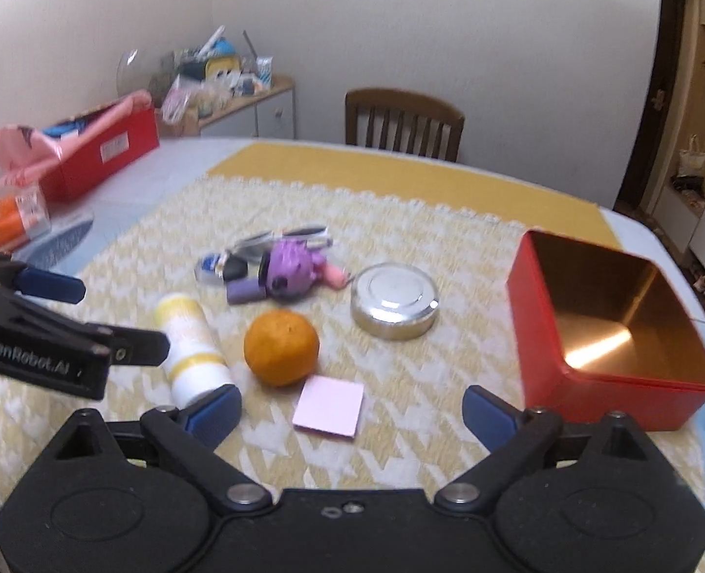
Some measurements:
Of the notepad at x=329, y=406 and the box at x=607, y=327, which has the smaller depth?
[1] the box
[2] the notepad
=> 2
Estimate the distance from the camera to point x=554, y=157.
[1] 227.7 centimeters
[2] 109.0 centimeters
=> 2
am i right that point x=370, y=278 is further from camera than point x=301, y=20
[1] No
[2] Yes
=> 1
